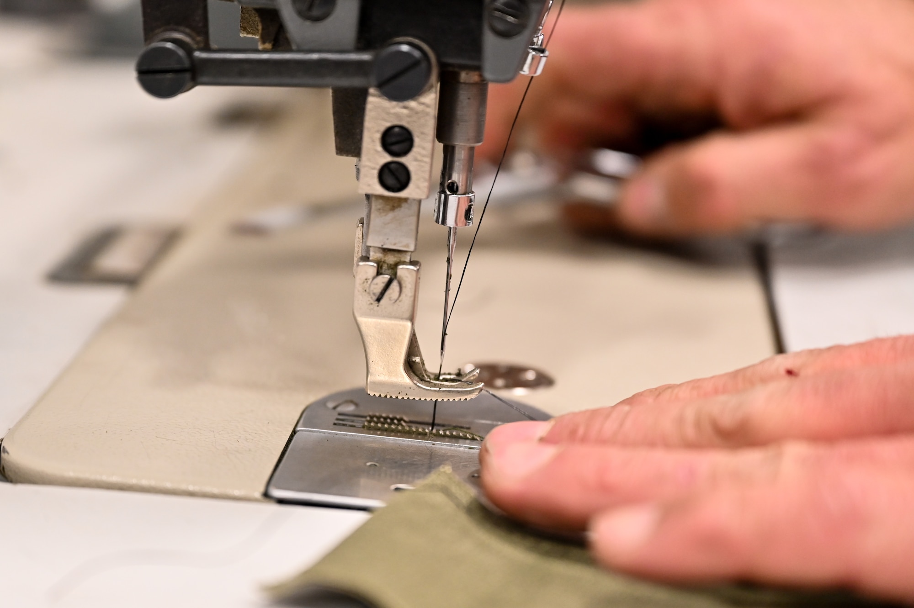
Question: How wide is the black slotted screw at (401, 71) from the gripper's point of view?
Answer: 1.0 centimetres

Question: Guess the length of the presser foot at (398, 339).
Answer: 2.9 centimetres

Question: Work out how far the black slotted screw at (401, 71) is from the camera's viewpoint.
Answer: 23.8 centimetres

